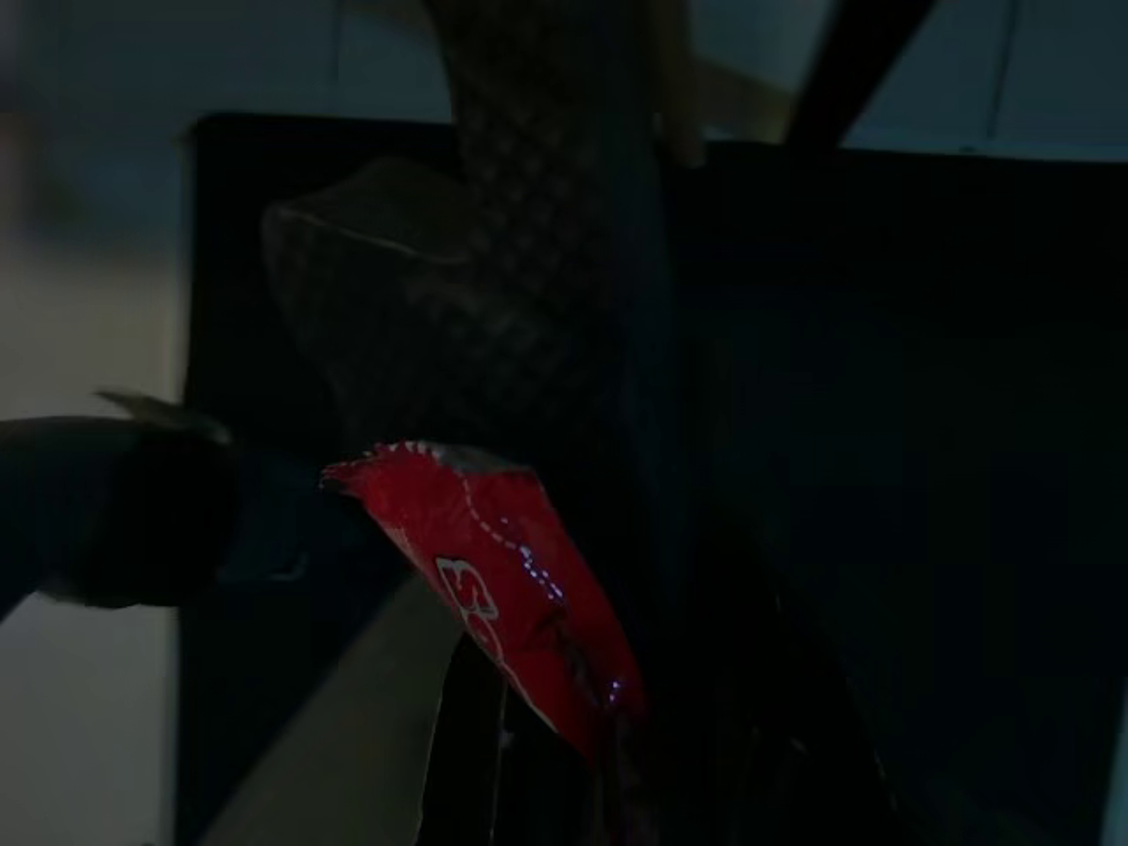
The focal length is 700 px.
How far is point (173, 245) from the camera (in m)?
0.695
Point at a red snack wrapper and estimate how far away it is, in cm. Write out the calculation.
Location: (471, 519)
Endpoints: (401, 445), (645, 714)
Apparent size = sqrt((645 - 401)^2 + (714 - 445)^2) = 363 px
Actual size: about 3.2 cm
Depth = focal length * actual size / apparent size = 700 * 3.2 / 363 = 6.2 cm
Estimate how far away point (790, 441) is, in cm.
59.1
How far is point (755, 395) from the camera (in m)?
0.593
